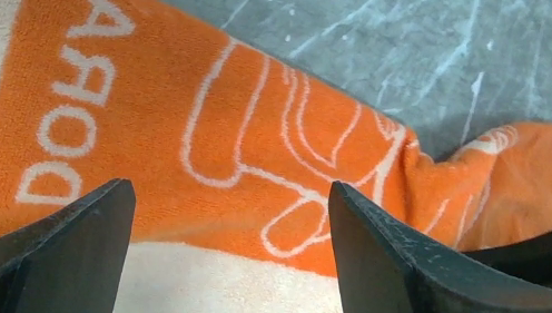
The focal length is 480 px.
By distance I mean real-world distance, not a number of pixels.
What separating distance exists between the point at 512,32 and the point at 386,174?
0.647 ft

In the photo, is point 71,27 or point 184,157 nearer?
point 71,27

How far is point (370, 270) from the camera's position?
0.102 metres

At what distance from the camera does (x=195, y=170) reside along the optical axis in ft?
0.825

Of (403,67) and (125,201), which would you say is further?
(403,67)

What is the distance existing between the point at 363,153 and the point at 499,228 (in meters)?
0.181

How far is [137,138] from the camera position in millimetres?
230

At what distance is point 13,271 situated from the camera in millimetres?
77

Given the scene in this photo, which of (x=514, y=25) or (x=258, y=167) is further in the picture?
(x=514, y=25)

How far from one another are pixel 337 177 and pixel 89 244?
22.0cm

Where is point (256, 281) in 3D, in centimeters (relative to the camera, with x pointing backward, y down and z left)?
(-29.0, 7.4, 1.2)

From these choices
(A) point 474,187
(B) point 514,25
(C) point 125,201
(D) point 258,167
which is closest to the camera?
(C) point 125,201

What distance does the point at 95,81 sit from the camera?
214 millimetres

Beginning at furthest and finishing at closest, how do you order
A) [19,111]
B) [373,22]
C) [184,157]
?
[373,22] > [184,157] > [19,111]

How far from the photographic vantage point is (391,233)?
0.331 ft

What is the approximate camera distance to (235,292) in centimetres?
28.3

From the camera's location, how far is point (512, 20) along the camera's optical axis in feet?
1.391

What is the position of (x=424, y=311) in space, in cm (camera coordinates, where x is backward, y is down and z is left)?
(-7.2, 2.3, -2.2)

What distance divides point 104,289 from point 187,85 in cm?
14.1

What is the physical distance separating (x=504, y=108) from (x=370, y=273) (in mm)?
386

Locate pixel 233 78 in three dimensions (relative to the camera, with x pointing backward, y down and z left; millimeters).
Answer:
(-257, -42, 23)

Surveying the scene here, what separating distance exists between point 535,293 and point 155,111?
0.195 metres

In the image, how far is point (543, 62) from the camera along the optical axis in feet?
1.526
